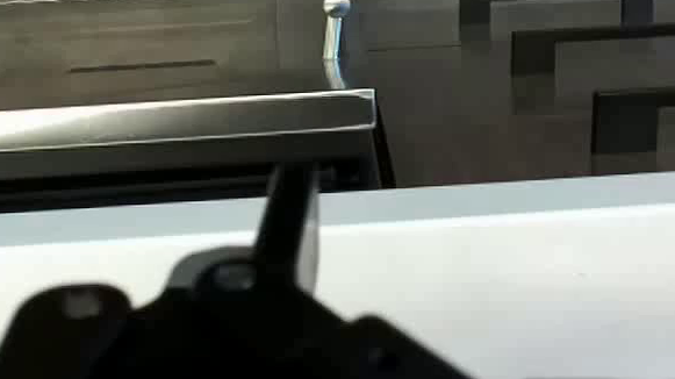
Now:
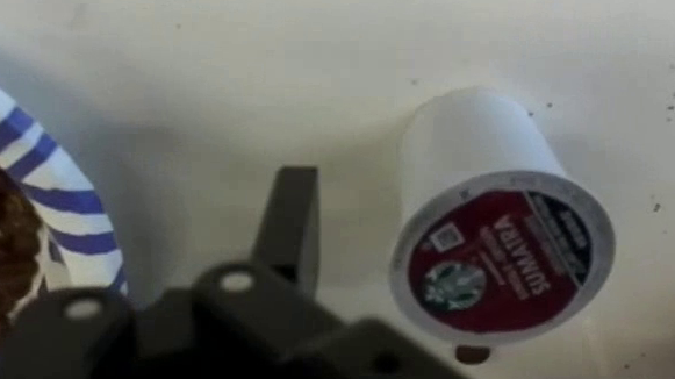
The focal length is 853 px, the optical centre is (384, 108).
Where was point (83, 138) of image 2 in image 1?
out of view
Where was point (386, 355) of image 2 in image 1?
on the gripper
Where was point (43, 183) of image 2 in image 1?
out of view
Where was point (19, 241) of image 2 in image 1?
out of view
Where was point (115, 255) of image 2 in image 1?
out of view
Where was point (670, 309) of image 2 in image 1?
out of view
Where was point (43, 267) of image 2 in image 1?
out of view
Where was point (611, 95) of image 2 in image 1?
out of view
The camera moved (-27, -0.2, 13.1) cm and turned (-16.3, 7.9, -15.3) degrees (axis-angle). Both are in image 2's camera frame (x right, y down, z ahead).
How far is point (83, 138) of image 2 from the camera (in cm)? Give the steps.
Match in image 1: out of view, so can't triangulate
Depth ≈ 21.3 cm
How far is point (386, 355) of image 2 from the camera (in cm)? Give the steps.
Match in image 1: it moves with the camera, so can't triangulate
Depth ≈ 9.2 cm
